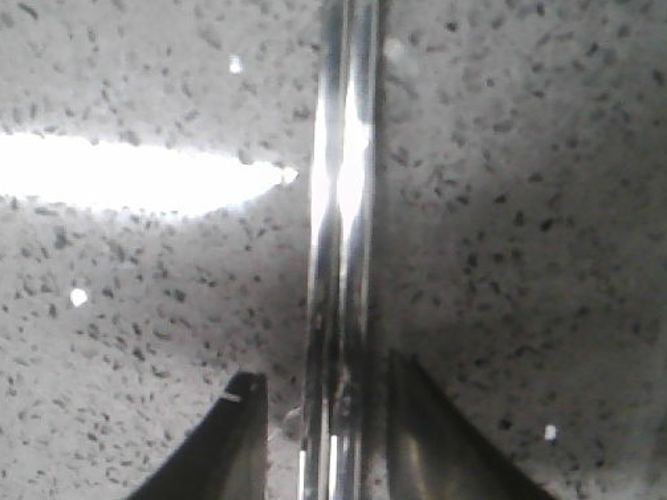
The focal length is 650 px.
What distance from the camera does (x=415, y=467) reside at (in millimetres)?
91

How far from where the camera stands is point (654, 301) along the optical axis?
4.81 inches

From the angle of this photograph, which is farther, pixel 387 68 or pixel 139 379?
pixel 139 379

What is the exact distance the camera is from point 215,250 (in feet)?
0.408

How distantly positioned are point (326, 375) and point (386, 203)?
1.45 inches

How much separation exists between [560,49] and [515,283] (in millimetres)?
42

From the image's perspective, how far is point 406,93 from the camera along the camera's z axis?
11.3cm

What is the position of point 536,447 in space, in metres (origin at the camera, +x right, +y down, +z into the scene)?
(0.041, 0.039, 0.133)

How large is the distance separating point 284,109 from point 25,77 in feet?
0.154

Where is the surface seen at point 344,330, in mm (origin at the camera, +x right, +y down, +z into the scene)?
(2, 16, 127)

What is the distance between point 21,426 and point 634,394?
12.5 cm

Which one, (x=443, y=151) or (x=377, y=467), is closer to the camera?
(x=443, y=151)

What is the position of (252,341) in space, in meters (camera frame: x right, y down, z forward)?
(-0.016, 0.018, 0.130)

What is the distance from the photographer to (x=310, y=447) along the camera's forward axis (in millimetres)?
136

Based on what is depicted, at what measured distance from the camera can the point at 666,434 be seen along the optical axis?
13.0 cm

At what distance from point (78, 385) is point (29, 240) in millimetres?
32

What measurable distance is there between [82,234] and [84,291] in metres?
0.012

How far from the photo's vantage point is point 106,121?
0.118m

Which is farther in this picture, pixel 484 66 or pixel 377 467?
pixel 377 467

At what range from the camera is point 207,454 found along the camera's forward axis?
8.5 centimetres

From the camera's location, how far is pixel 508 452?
13.4 centimetres
